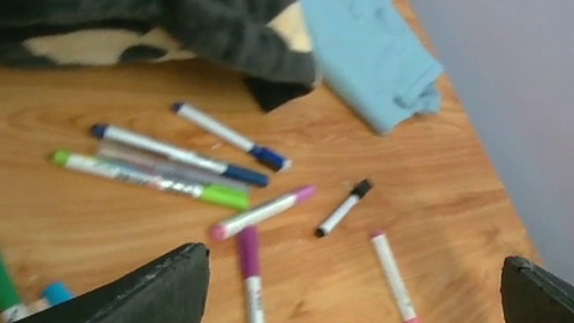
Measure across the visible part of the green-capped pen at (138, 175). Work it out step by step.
True span ≈ 13.9 cm
Endpoints: (53, 155), (247, 201)
Apparent span = sqrt((247 - 53)^2 + (201 - 155)^2) = 199 px
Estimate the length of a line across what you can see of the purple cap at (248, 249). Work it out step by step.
True span ≈ 3.8 cm
Endpoints: (247, 228), (250, 276)
Apparent span = sqrt((250 - 247)^2 + (276 - 228)^2) = 48 px
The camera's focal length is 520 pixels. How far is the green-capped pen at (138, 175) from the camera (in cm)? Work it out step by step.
Depth = focal length * true span / apparent span = 520 * 13.9 / 199 = 36.3 cm
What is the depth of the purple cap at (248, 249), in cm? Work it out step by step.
Depth = focal length * true span / apparent span = 520 * 3.8 / 48 = 41.2 cm
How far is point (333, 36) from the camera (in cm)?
59.0
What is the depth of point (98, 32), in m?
0.309
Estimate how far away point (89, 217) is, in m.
0.323
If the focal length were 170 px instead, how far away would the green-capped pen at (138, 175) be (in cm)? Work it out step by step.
Depth = focal length * true span / apparent span = 170 * 13.9 / 199 = 11.9 cm
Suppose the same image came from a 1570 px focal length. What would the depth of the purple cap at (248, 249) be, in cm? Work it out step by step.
Depth = focal length * true span / apparent span = 1570 * 3.8 / 48 = 124.3 cm
